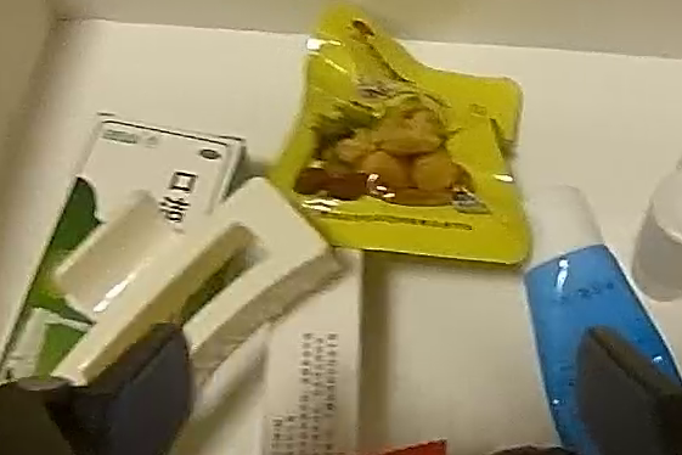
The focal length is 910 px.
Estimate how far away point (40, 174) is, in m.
0.326
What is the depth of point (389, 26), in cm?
34.9
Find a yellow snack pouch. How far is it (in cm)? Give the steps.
Location: (392, 159)
Endpoints: (301, 113), (510, 174)
Size in the image = sqrt((510 - 301)^2 + (174 - 113)^2) = 218 px
True size: about 6.9 cm
Distance = focal length * true size / size in the image = 910 * 6.9 / 218 = 28.8 cm
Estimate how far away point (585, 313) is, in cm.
26.7
